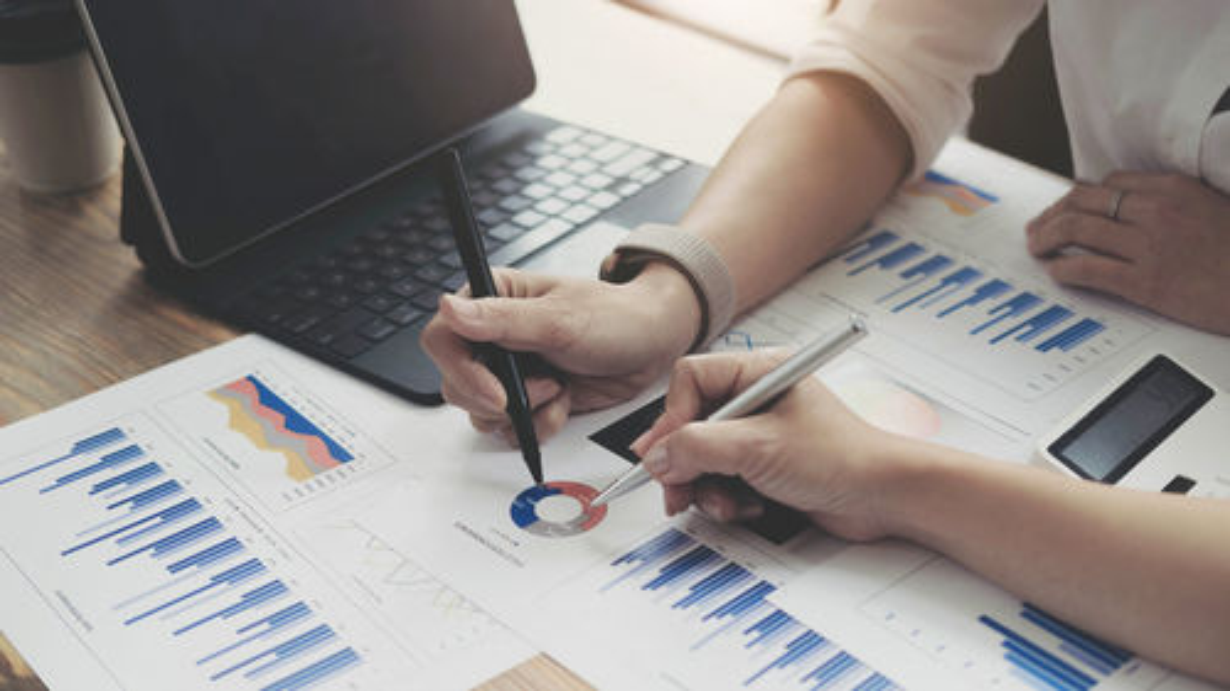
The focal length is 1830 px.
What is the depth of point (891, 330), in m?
0.87
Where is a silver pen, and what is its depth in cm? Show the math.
Position in the image: (756, 394)
Edge pixels: (591, 505), (864, 323)
Size in the image = √((864 − 591)² + (505 − 323)²) = 328 px
Actual size ≈ 13.1 cm
Depth = focal length × actual size / size in the image = 1830 × 13.1 / 328 = 73.1 cm
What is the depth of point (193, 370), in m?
0.84
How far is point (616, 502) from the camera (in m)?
0.77
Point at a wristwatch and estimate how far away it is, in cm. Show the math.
Position in the image: (687, 264)
Edge pixels: (626, 237), (734, 308)
Size in the image = √((734 − 626)² + (308 − 237)²) = 129 px
Actual size ≈ 6.1 cm
Depth = focal length × actual size / size in the image = 1830 × 6.1 / 129 = 86.5 cm
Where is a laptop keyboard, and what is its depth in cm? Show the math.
Position in the image: (426, 244)
Edge pixels: (259, 328), (682, 161)
Size in the image = √((682 − 259)² + (328 − 161)²) = 455 px
Actual size ≈ 22.8 cm
Depth = focal length × actual size / size in the image = 1830 × 22.8 / 455 = 91.7 cm
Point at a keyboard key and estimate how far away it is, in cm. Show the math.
Position in the image: (530, 242)
Edge pixels: (493, 261), (569, 222)
Size in the image = √((569 − 493)² + (261 − 222)²) = 85 px
Actual size ≈ 4.4 cm
Depth = focal length × actual size / size in the image = 1830 × 4.4 / 85 = 94.7 cm
